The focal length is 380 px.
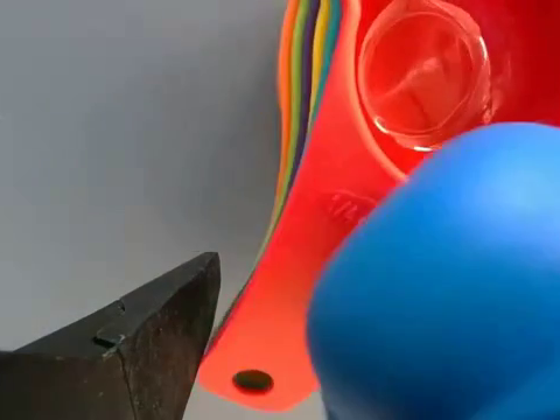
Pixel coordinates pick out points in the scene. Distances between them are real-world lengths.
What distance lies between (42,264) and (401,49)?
0.452 ft

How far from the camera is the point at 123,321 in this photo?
0.068 metres

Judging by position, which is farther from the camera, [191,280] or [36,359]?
[191,280]

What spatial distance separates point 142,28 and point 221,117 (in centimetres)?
3.4

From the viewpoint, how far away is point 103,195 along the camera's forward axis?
0.128 meters

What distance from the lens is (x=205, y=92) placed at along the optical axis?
0.402 feet

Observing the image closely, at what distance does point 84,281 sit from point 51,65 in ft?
0.230

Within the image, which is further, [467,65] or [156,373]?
[467,65]

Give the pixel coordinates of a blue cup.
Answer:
(498, 280)

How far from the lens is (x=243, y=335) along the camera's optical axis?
0.100 meters

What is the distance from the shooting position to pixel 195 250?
0.134 meters

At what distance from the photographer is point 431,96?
0.394 ft

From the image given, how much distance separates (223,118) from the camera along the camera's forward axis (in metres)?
0.125

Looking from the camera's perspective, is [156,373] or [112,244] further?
[112,244]

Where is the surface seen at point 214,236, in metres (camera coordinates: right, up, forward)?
(-0.023, -0.009, 0.133)

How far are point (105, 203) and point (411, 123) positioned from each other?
105mm

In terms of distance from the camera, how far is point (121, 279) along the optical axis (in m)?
0.135

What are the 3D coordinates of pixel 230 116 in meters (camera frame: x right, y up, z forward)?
(-0.016, 0.031, 0.125)

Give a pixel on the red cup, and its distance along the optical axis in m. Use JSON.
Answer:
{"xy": [450, 81], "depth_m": 0.118}
